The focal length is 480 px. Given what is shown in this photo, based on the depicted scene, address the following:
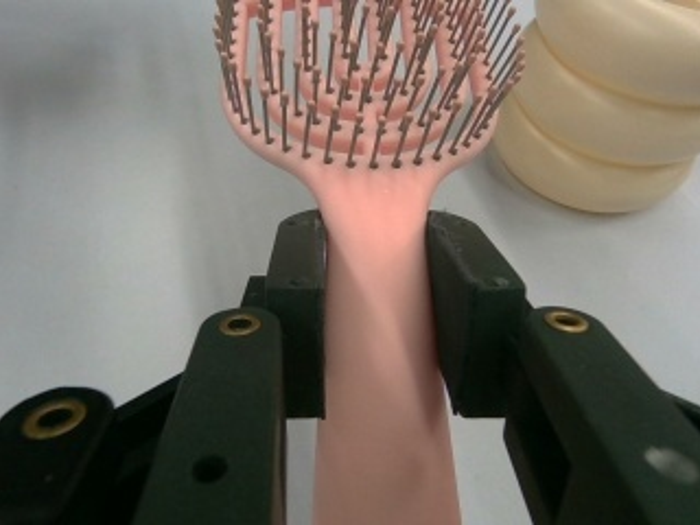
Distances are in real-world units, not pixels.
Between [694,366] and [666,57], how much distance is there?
12.5cm

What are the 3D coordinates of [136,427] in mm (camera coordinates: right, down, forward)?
(-31, 24, 67)

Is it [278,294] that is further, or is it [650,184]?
[650,184]

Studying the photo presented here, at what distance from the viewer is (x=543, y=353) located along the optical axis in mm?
68

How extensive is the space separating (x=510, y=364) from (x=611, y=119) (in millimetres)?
160

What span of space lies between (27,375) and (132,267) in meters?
0.06

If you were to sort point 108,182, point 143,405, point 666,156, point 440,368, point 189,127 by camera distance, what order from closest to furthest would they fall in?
point 143,405 < point 440,368 < point 666,156 < point 108,182 < point 189,127

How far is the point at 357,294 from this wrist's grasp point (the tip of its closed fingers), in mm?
15

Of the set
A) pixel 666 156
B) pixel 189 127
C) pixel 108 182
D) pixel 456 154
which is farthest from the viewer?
pixel 189 127

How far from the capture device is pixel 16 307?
0.19 m

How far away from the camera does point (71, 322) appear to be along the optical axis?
0.19 metres

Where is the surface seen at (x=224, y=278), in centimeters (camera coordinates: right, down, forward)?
(-5.5, 0.7, 20.6)

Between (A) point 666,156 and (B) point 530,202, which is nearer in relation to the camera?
(A) point 666,156

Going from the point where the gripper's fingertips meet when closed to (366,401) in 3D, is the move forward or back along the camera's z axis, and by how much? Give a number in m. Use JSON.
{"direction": "back", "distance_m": 0.020}

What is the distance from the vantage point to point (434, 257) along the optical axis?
0.10 meters

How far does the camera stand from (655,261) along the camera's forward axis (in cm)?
23.2

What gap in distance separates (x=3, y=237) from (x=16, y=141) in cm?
6.5

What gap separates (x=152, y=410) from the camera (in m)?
0.07

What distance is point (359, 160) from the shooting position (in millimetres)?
109

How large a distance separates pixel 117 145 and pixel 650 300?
0.27 meters

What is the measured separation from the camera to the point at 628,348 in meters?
0.20

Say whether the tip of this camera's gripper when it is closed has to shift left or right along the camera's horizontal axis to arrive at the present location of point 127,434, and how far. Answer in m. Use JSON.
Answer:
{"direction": "left", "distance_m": 0.038}

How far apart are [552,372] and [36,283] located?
0.21 metres

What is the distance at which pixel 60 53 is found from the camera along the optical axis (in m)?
0.29

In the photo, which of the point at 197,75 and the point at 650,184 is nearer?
the point at 650,184

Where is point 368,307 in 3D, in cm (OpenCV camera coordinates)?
(0.4, 0.9, 9.7)

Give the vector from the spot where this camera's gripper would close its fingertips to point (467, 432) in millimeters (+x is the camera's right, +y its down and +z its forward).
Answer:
(37, 57, 65)
